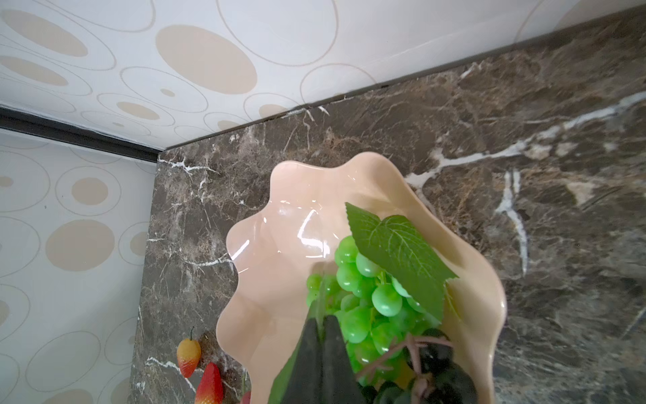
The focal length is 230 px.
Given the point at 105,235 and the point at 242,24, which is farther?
the point at 105,235

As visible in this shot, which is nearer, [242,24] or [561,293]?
[561,293]

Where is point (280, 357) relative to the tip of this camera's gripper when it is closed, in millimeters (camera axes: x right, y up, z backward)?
(-44, -105, -144)

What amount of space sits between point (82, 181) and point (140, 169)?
110 millimetres

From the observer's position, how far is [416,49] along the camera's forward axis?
212 millimetres

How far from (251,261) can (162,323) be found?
349 millimetres

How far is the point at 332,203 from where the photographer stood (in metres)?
0.22

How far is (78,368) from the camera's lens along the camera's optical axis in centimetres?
49.0

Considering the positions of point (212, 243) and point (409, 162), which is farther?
point (212, 243)

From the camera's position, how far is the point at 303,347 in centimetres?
7.5

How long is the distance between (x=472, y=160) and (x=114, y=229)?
723 mm

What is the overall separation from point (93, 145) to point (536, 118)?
737 mm

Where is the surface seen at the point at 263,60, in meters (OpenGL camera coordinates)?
(-0.065, 0.143, -0.248)

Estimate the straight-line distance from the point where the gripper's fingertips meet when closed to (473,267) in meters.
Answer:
0.09

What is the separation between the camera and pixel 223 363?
1.100ft

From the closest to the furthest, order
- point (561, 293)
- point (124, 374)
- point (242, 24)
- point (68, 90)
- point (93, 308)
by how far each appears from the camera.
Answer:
point (561, 293) → point (242, 24) → point (68, 90) → point (93, 308) → point (124, 374)

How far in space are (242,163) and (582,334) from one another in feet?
1.28

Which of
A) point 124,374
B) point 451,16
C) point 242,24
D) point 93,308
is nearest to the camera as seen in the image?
point 451,16

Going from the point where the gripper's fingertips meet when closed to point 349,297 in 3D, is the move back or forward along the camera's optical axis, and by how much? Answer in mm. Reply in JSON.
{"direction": "forward", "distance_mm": 76}

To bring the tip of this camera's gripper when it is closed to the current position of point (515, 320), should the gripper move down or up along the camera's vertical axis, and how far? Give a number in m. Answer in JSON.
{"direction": "down", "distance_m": 0.030}

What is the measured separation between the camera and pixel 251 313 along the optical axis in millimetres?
253

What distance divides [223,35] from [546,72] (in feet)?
0.90

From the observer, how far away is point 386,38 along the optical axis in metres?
0.21

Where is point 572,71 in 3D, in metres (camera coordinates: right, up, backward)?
(0.177, 0.085, -0.160)

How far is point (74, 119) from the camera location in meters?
0.44

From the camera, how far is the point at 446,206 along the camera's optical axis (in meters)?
0.19

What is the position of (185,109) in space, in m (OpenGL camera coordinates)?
(-0.226, 0.138, -0.371)
